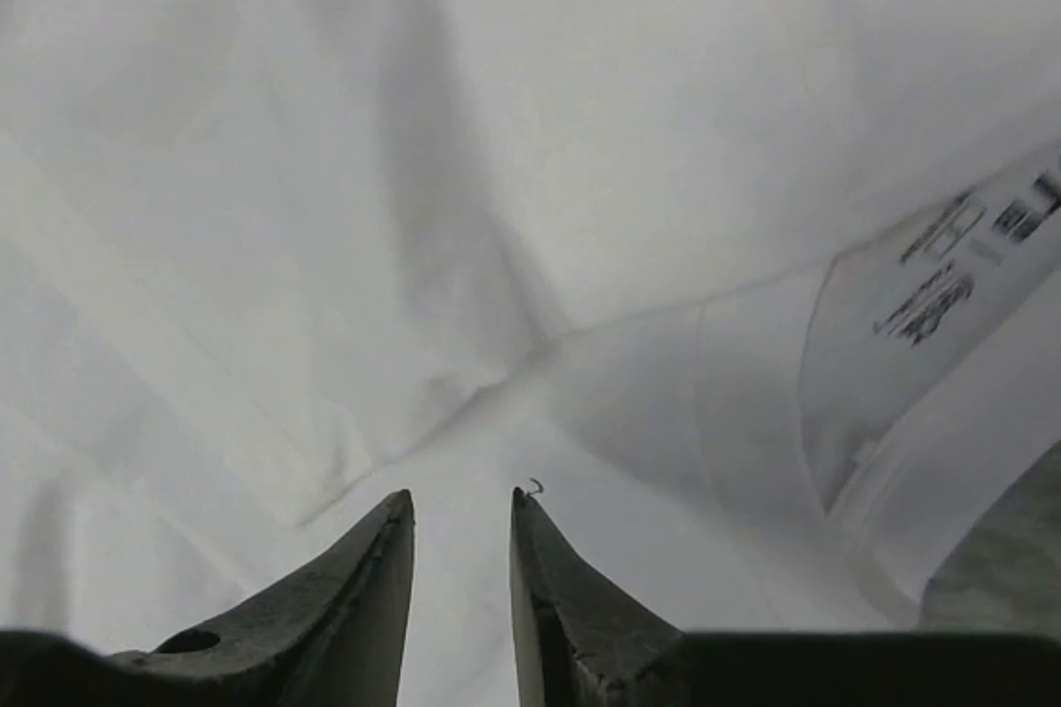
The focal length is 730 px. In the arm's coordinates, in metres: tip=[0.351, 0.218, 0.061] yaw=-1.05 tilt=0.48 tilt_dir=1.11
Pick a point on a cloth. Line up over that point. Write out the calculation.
Cloth: pixel (226, 240)
Spot straight below the gripper: (514, 413)
Offset right in the image ≈ -0.077 m
Offset up in the image ≈ 0.039 m
Image right, in the arm's axes = (cos(yaw), sin(yaw)) = (cos(-1.05), sin(-1.05)) = (0.498, -0.867)
Image up, in the arm's axes = (-sin(yaw), cos(yaw)) = (0.867, 0.498)
Move = offset right × image right + offset up × image up = -0.077 × (0.498, -0.867) + 0.039 × (0.867, 0.498) = (-0.005, 0.086) m
New position = tip + move = (0.351, 0.218) + (-0.005, 0.086) = (0.346, 0.304) m
Distance to move = √((-0.005)² + 0.086²) = 0.086 m
Lined up to begin with (within 0.02 m)? 0.086 ≥ 0.02, so no
